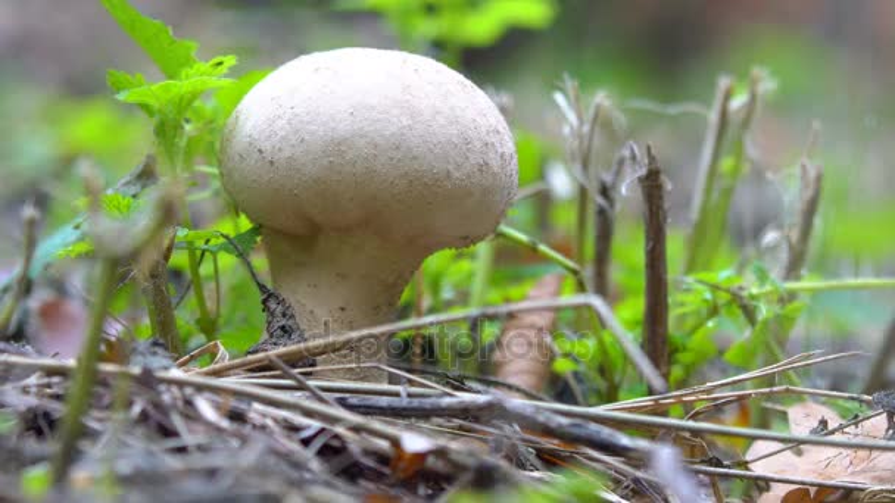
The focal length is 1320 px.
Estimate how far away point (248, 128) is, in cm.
34.6
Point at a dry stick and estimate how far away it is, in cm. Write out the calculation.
Pixel: (256, 394)
Opposite edges: (0, 355), (473, 461)
Apparent size = √((473 - 0)² + (461 - 355)²) = 485 px
True size ≈ 10.7 cm
Distance from the camera = focal length · true size / apparent size = 1320 · 10.7 / 485 = 29.1 cm
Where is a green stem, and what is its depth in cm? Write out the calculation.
Pixel: (83, 374)
Opposite edges: (56, 483), (112, 259)
Apparent size = √((112 - 56)² + (483 - 259)²) = 231 px
True size ≈ 4.6 cm
Distance from the camera = focal length · true size / apparent size = 1320 · 4.6 / 231 = 26.3 cm
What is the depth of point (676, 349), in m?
0.410
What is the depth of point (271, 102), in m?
0.343
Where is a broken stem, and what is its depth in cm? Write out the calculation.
Pixel: (655, 266)
Opposite edges: (646, 146), (664, 375)
Apparent size = √((664 - 646)² + (375 - 146)²) = 230 px
True size ≈ 6.8 cm
Distance from the camera = focal length · true size / apparent size = 1320 · 6.8 / 230 = 39.0 cm
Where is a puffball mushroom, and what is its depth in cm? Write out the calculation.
Pixel: (365, 181)
Opposite edges: (295, 308), (433, 61)
Apparent size = √((433 - 295)² + (308 - 61)²) = 283 px
True size ≈ 7.4 cm
Distance from the camera = focal length · true size / apparent size = 1320 · 7.4 / 283 = 34.5 cm
